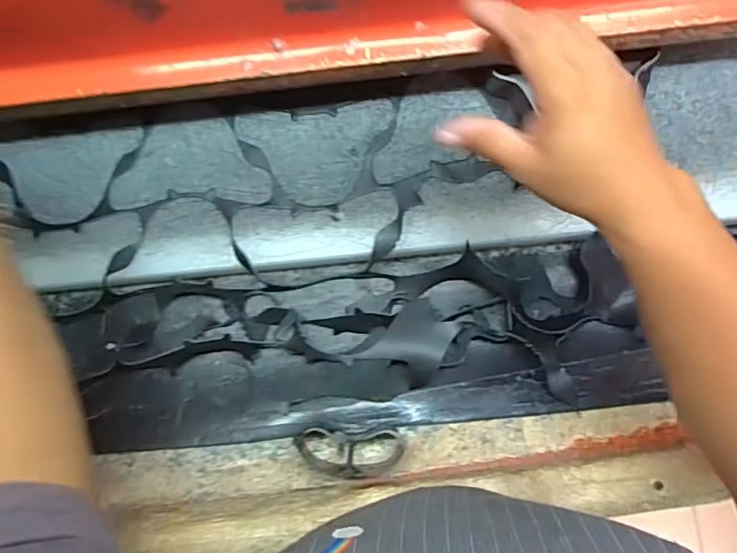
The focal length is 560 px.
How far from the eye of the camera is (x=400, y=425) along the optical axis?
0.468m

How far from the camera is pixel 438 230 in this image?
478mm

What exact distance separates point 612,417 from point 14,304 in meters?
0.451

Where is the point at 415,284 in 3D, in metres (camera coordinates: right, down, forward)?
(0.042, 0.007, 0.503)

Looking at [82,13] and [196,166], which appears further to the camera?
[196,166]

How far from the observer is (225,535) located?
0.425m

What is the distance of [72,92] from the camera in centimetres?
42.7

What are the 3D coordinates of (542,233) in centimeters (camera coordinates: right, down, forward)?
(14.8, -3.7, 47.7)

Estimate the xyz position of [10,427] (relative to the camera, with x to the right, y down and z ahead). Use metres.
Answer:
(-0.209, 0.088, 0.329)

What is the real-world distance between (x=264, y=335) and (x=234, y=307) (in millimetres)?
37

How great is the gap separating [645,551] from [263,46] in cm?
40.2

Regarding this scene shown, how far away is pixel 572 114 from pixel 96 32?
0.321 m

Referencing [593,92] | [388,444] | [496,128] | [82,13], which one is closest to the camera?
[593,92]

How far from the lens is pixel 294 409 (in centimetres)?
47.7

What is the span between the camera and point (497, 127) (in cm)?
32.7

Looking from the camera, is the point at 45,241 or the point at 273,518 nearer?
the point at 273,518

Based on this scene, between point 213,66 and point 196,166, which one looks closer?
point 213,66

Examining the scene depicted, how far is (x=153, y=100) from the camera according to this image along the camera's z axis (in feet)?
1.477

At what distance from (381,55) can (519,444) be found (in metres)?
0.331

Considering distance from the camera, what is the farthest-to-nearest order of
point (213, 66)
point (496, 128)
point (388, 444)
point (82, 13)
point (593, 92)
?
point (388, 444) → point (213, 66) → point (82, 13) → point (496, 128) → point (593, 92)

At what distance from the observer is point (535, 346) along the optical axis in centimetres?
45.7

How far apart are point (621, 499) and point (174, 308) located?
40.2 cm

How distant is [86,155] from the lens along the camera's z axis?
19.12 inches
